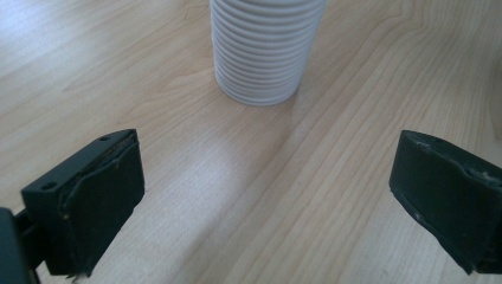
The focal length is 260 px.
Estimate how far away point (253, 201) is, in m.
0.16
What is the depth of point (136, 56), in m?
0.22
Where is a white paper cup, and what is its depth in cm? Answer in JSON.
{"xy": [264, 28], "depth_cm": 14.2}
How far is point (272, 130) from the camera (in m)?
0.19
